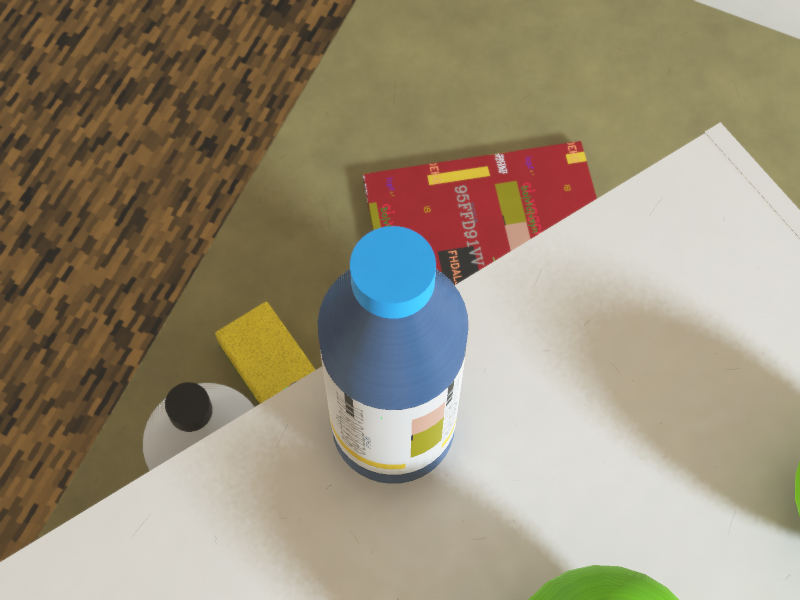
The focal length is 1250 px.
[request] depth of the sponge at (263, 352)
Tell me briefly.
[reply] Roughly 115.9 cm from the viewpoint.
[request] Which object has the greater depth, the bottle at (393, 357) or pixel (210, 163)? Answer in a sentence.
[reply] I think pixel (210, 163).
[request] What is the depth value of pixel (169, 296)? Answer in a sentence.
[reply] I'd say 196.5 cm.
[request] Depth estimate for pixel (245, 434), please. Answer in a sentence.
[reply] The depth is 59.1 cm.
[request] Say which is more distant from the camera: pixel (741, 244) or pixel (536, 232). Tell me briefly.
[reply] Pixel (536, 232), by depth.
